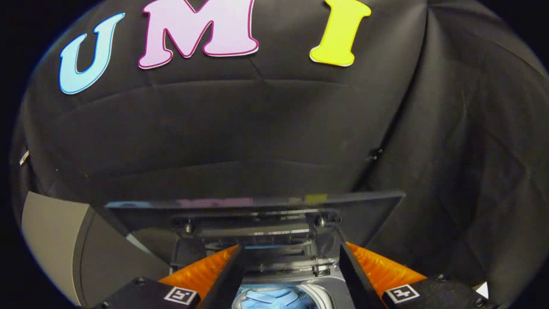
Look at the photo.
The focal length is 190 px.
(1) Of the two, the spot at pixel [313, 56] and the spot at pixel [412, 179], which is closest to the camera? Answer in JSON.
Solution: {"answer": "spot at pixel [313, 56]"}
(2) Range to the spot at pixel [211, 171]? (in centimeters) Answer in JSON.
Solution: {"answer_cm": 69.9}
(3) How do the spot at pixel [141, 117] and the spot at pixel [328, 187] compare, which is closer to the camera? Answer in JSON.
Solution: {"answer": "spot at pixel [141, 117]"}
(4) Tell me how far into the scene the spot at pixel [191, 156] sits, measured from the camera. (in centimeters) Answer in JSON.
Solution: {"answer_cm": 64.5}
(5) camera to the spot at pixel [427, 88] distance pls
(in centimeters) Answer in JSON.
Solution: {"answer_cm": 46.6}
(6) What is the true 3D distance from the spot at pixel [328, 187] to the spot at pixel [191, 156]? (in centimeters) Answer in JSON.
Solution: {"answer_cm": 61.0}
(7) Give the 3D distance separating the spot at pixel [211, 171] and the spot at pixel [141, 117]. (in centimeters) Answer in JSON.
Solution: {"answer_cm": 36.0}
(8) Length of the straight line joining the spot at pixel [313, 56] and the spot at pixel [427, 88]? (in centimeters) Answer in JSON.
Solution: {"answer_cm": 42.1}
